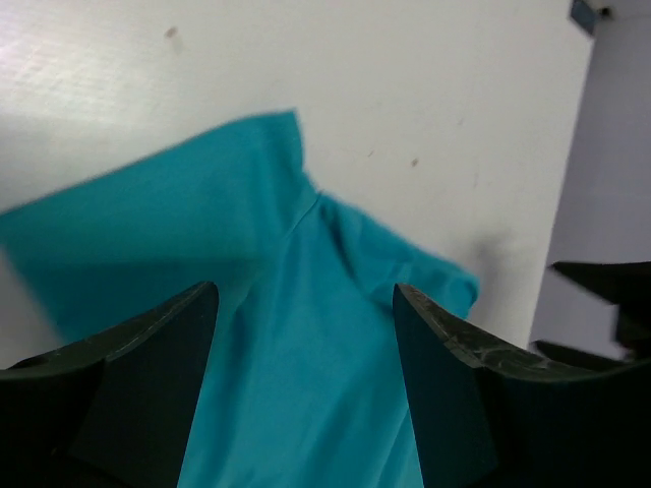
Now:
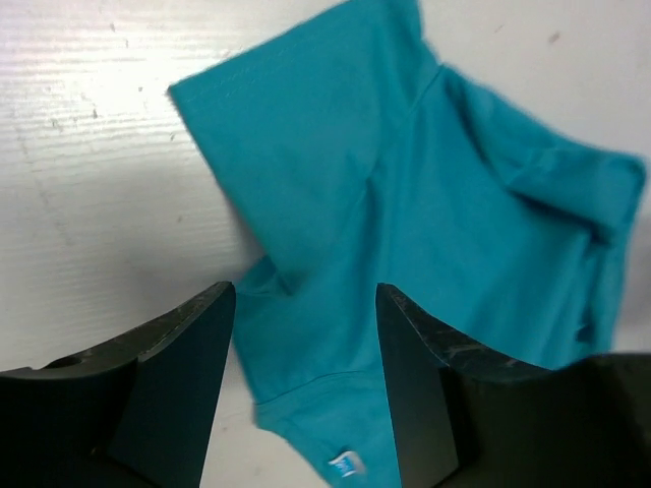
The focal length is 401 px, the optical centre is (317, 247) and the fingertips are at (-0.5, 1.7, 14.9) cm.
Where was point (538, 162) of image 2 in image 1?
[397, 275]
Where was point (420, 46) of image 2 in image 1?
[300, 176]
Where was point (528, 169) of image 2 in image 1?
[388, 280]
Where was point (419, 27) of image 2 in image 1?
[301, 158]
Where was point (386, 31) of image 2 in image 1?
[265, 159]
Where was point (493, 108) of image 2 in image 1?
[362, 228]
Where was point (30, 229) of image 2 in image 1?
out of view
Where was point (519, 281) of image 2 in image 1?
[373, 381]
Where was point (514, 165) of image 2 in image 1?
[376, 277]
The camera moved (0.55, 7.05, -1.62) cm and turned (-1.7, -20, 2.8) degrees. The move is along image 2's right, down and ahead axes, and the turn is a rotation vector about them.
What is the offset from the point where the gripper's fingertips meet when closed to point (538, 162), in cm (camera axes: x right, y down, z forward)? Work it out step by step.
In image 1: (397, 275)
Lens distortion: small
With the camera's turn undone = (397, 275) rotated by (1.7, 20, -2.8) degrees = (562, 258)
Disparity in y = 258 - 162 = 96 px
Pixels from centre = 258 - 247 = 11 px
Depth = (focal length × move down - pixels from centre × move ahead) / disparity = (401 × 7.05 - 11 × (-1.62)) / 96 = (2827.05 - (-17.82)) / 96 = 2844.87 / 96 = 29.6 cm
Right of the camera ≈ 16.5 cm
Down from the camera ≈ -6.4 cm
Offset = (right, down, depth) - fingertips = (16.5, -6.4, 29.6) - (-0.5, 1.7, 14.9) = (17.0, -8.1, 14.7) cm
Between the fingers? no
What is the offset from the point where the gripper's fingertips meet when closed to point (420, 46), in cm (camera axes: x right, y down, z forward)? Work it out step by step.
In image 1: (300, 176)
Lens distortion: small
With the camera's turn undone = (300, 176) rotated by (1.7, 20, -2.8) degrees = (440, 157)
Disparity in y = 157 - 46 = 111 px
Pixels from centre = 157 - 247 = -90 px
Depth = (focal length × move down - pixels from centre × move ahead) / disparity = (401 × 7.05 - (-90) × (-1.62)) / 111 = (2827.05 - 145.8) / 111 = 2681.25 / 111 = 24.2 cm
Right of the camera ≈ 6.3 cm
Down from the camera ≈ -12.4 cm
Offset = (right, down, depth) - fingertips = (6.3, -12.4, 24.2) - (-0.5, 1.7, 14.9) = (6.8, -14.1, 9.3) cm
Between the fingers? no
